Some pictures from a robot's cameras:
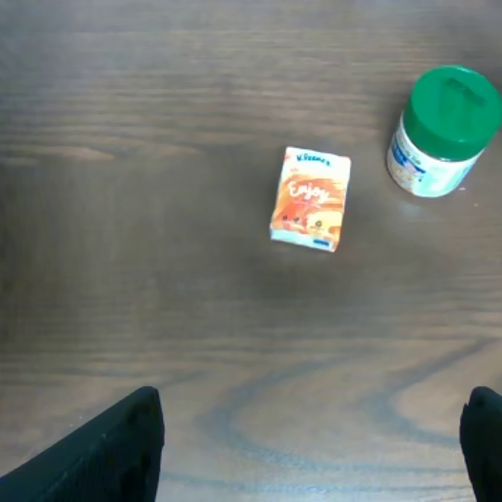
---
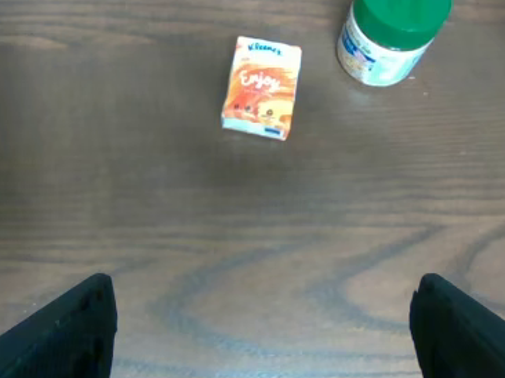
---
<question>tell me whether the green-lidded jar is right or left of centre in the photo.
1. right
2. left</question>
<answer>1</answer>
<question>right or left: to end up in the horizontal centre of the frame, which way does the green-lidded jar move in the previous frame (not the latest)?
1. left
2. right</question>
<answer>1</answer>
